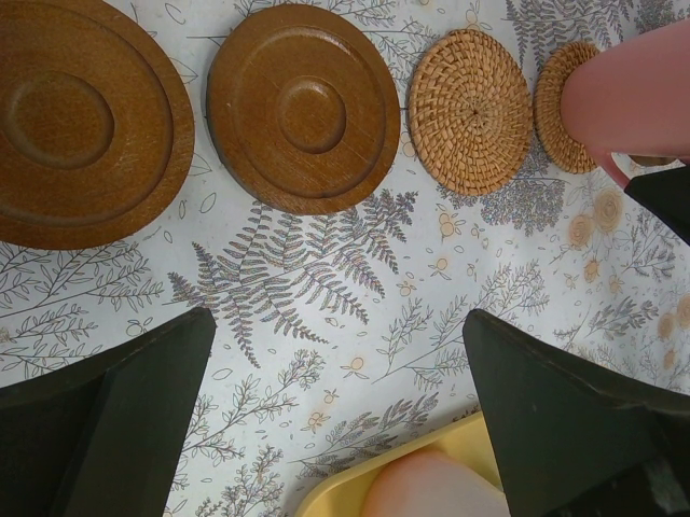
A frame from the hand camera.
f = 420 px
Question: the spot at pixel (x=137, y=448) or the spot at pixel (x=248, y=226) nearer to camera
Answer: the spot at pixel (x=137, y=448)

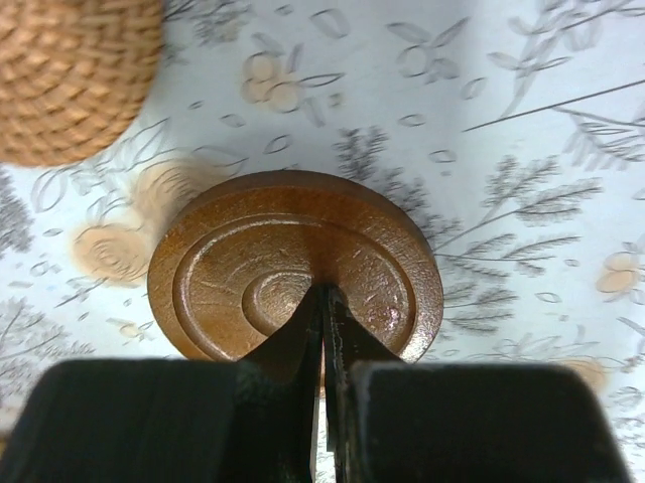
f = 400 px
Question: the spot at pixel (x=58, y=285) or the spot at pixel (x=239, y=183) nearer to camera
Answer: the spot at pixel (x=239, y=183)

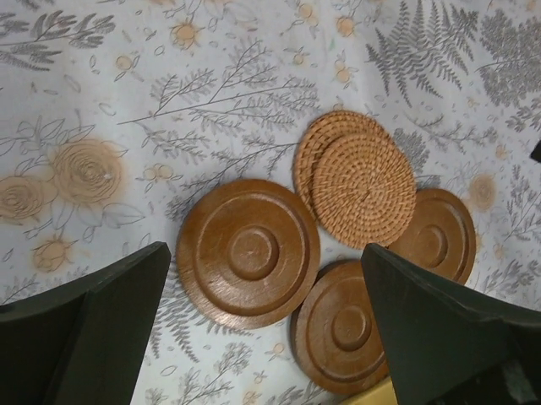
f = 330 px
Question: the spot at pixel (x=445, y=355) or the spot at pixel (x=142, y=26) nearer to camera
Answer: the spot at pixel (x=445, y=355)

